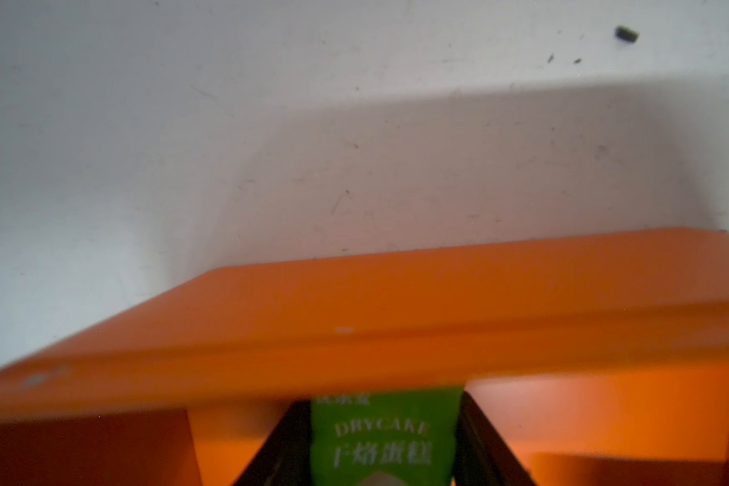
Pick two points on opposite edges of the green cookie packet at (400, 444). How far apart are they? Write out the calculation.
Actual span ≈ 3.8 cm
Edges: (312, 444), (455, 444)
Span in the image = 455 − 312 = 143 px
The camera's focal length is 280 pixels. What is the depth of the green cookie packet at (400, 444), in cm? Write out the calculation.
Depth = focal length × actual span ÷ span in the image = 280 × 3.8 ÷ 143 = 7.4 cm
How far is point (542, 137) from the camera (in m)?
0.082
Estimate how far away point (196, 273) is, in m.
0.092
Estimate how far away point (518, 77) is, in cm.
8.0
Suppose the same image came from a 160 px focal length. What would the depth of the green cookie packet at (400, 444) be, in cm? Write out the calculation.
Depth = focal length × actual span ÷ span in the image = 160 × 3.8 ÷ 143 = 4.3 cm
